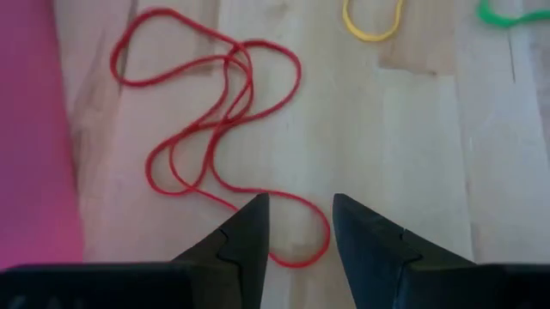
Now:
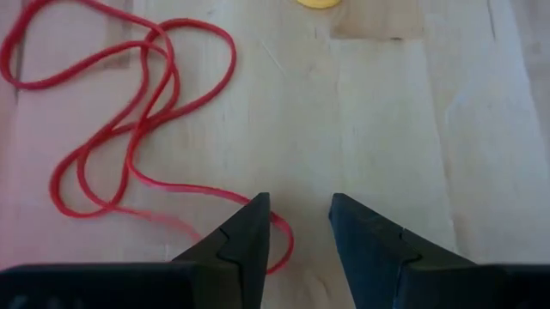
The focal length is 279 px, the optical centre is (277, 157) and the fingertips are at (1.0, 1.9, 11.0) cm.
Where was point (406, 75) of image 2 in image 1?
[438, 103]
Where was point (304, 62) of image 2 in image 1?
[355, 84]
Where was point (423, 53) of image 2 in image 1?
[453, 87]
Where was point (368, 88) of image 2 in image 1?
[406, 111]
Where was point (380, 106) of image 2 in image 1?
[415, 127]
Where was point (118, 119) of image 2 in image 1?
[204, 117]
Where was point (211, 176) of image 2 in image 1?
[274, 175]
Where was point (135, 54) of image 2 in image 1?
[218, 65]
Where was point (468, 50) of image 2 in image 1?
[491, 88]
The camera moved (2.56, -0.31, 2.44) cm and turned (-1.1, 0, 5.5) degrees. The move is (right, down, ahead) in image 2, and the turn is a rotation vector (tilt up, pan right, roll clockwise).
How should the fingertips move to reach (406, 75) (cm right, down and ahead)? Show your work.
In image 1: (438, 103)
Lens distortion: small
Corrected for the turn = (438, 103) rotated by (1.1, 0, -5.5) degrees = (433, 82)
Disparity in x = 433 - 406 = 27 px
Pixels from centre = 433 - 277 = 156 px
Depth = (focal length * move right - pixels from centre * move ahead) / disparity = (279 * 2.56 - 156 * 2.44) / 27 = (714.24 - 380.64) / 27 = 333.6 / 27 = 12.4 cm
Right of the camera = (x - centre x) * depth / focal length = (406 - 277) * 12.4 / 279 = 5.7 cm
Down from the camera = (y - centre y) * depth / focal length = (75 - 157) * 12.4 / 279 = -3.6 cm
Offset = (right, down, depth) - fingertips = (5.7, -3.6, 12.4) - (1.0, 1.9, 11.0) = (4.7, -5.5, 1.4) cm
Between the fingers? no
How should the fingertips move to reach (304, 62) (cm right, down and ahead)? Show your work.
In image 1: (355, 84)
Lens distortion: small
Corrected for the turn = (355, 84) rotated by (1.1, 0, -5.5) degrees = (348, 71)
Disparity in x = 348 - 304 = 44 px
Pixels from centre = 348 - 277 = 71 px
Depth = (focal length * move right - pixels from centre * move ahead) / disparity = (279 * 2.56 - 71 * 2.44) / 44 = (714.24 - 173.24) / 44 = 541 / 44 = 12.3 cm
Right of the camera = (x - centre x) * depth / focal length = (304 - 277) * 12.3 / 279 = 1.2 cm
Down from the camera = (y - centre y) * depth / focal length = (62 - 157) * 12.3 / 279 = -4.2 cm
Offset = (right, down, depth) - fingertips = (1.2, -4.2, 12.3) - (1.0, 1.9, 11.0) = (0.2, -6.1, 1.3) cm
Between the fingers? no
